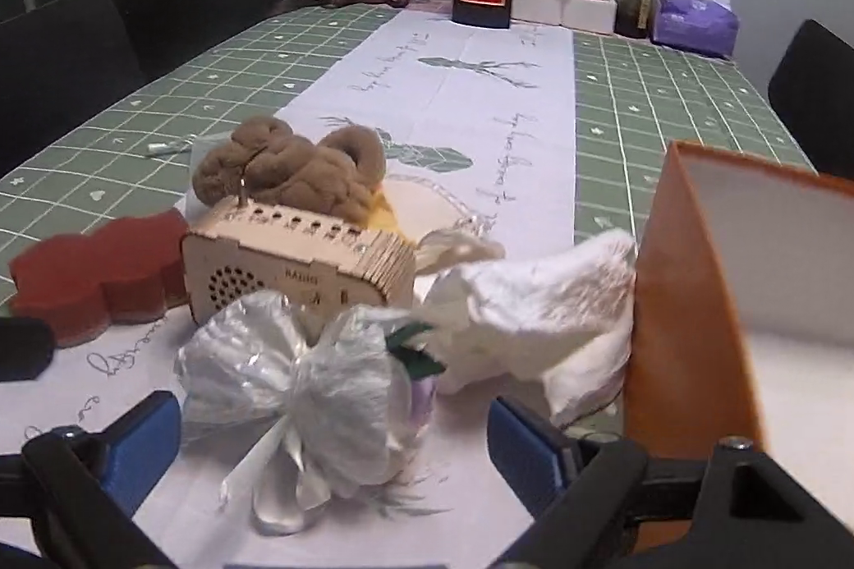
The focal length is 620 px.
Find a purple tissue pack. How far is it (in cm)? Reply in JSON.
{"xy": [695, 16], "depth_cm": 85.4}
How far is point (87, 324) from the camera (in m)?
0.330
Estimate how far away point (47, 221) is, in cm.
44.3
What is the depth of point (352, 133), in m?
0.414
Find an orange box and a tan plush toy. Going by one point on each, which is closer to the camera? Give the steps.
Orange box: pixel (818, 317), depth: about 31.1 cm
Tan plush toy: pixel (334, 176), depth: about 35.9 cm
Compare the depths: 31.1 < 35.9
Answer: orange box
